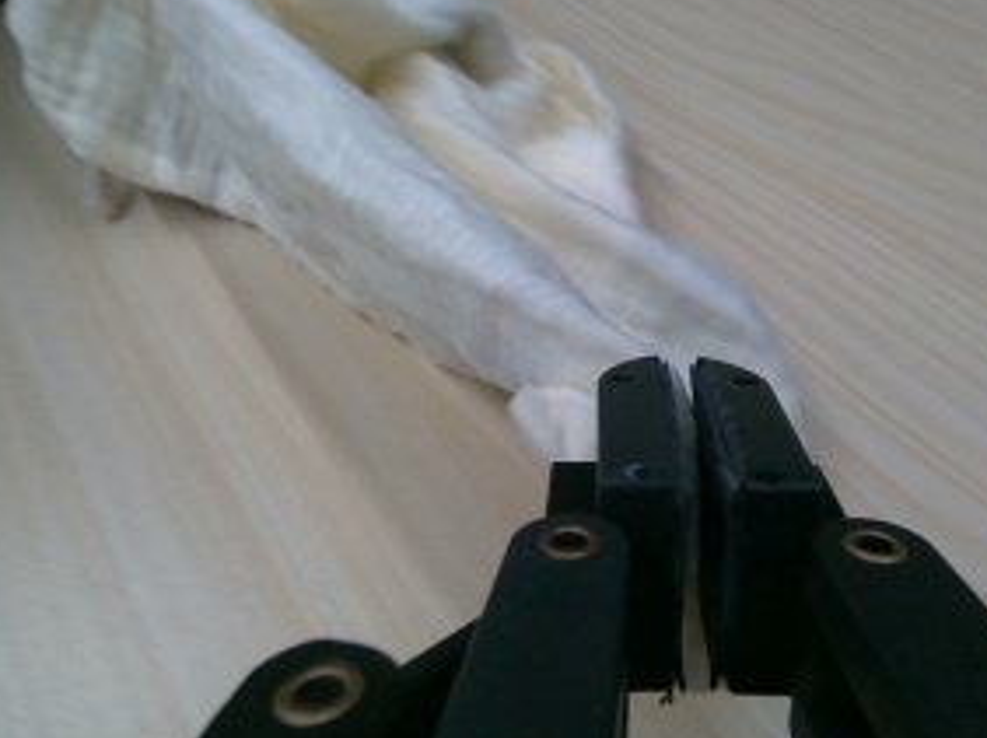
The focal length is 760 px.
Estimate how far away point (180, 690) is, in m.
0.156
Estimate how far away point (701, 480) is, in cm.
8.4
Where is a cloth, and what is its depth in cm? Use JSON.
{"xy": [278, 82], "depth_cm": 19.7}
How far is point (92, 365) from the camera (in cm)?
20.9
